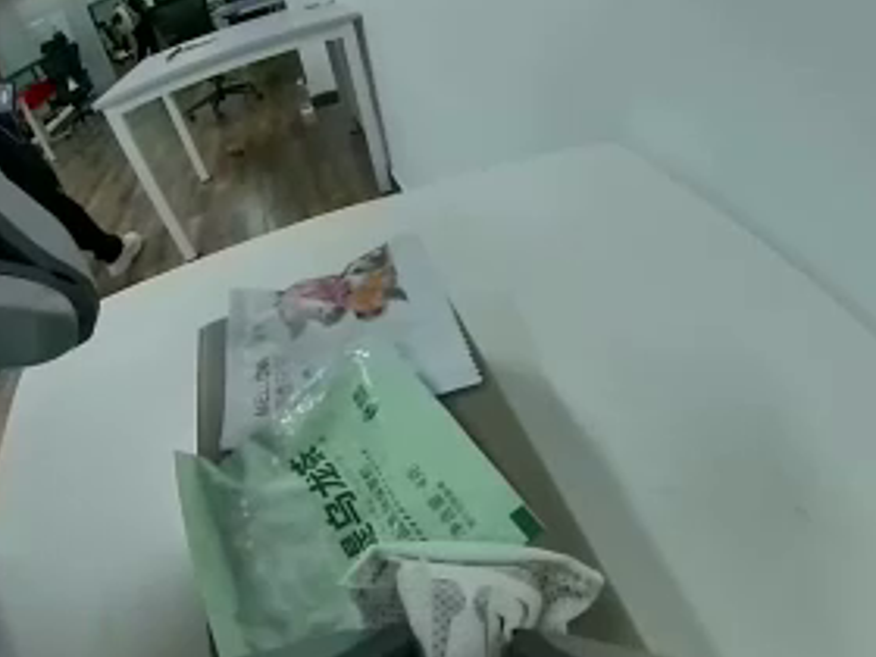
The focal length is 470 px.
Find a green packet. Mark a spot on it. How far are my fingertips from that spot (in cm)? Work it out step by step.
Where the fingertips would meet: pixel (442, 621), depth: about 10.7 cm
Green packet: pixel (361, 461), depth: about 14.6 cm
Forward = object depth - fingertip depth = 14.6 - 10.7 = 3.9 cm
Right of the fingertips: about -2.8 cm
Down from the fingertips: about -3.3 cm
Distance = sqrt(forward^2 + right^2 + down^2) = sqrt(3.9^2 + (-2.8)^2 + (-3.3)^2) = 5.8 cm
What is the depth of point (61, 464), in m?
0.256
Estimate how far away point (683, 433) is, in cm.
23.0
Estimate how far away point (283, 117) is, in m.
2.803
